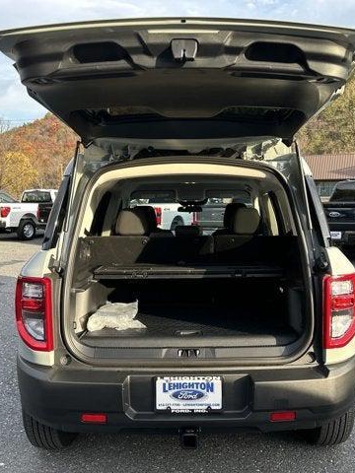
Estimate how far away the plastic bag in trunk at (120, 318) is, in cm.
302.8
